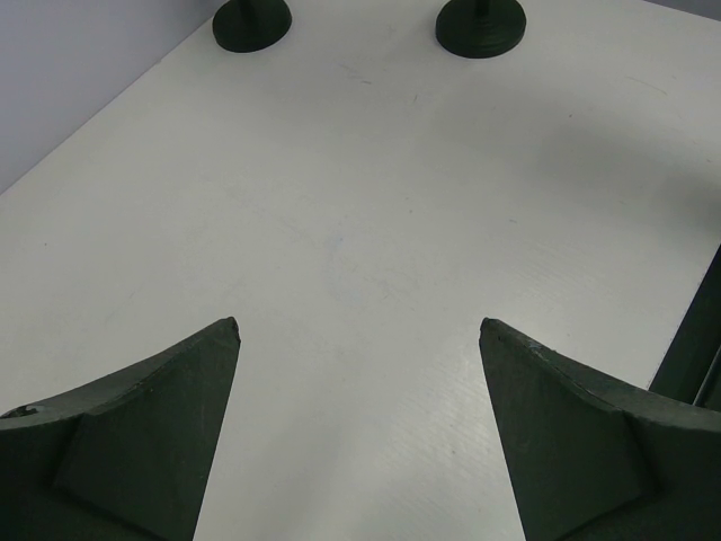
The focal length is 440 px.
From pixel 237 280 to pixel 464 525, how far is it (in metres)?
0.300

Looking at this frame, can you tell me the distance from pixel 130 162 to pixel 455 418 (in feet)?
1.561

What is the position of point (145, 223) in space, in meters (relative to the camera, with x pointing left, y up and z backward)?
(0.244, 0.060, -0.494)

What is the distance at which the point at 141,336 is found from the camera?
0.434 meters

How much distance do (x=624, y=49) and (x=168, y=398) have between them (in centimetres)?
62.5

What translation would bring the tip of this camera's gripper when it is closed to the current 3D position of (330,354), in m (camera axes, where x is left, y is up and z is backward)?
(0.028, -0.053, -0.254)

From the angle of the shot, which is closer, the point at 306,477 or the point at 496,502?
the point at 496,502

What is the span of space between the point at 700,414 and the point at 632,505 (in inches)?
0.76

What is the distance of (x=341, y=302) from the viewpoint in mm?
424

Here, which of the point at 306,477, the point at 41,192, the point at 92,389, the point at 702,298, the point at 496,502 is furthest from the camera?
the point at 41,192

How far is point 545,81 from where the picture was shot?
1.678ft

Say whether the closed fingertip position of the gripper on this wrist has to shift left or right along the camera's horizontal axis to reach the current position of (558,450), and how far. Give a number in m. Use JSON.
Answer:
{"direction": "right", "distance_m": 0.042}

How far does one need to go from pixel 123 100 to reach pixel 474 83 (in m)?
0.459

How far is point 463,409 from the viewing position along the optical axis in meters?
0.369

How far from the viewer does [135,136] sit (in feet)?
1.819

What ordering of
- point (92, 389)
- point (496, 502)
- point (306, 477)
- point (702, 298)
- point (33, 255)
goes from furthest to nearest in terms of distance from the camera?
1. point (33, 255)
2. point (702, 298)
3. point (306, 477)
4. point (496, 502)
5. point (92, 389)

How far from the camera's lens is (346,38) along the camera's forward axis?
58.6 cm

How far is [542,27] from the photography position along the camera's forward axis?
0.550 m

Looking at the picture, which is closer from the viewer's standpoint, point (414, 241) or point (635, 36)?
point (414, 241)

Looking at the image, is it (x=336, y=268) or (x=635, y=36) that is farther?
(x=635, y=36)

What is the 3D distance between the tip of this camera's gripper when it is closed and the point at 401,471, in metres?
0.250

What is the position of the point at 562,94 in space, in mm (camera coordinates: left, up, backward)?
(-228, 210, -501)

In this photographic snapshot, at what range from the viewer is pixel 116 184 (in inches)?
20.62

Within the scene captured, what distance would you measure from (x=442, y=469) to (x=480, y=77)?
437 millimetres

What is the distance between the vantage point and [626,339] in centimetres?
37.8

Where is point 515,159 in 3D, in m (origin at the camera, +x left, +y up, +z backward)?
(-0.162, 0.126, -0.470)

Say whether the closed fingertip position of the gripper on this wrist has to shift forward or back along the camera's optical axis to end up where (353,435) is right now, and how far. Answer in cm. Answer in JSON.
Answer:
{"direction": "forward", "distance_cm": 22.1}
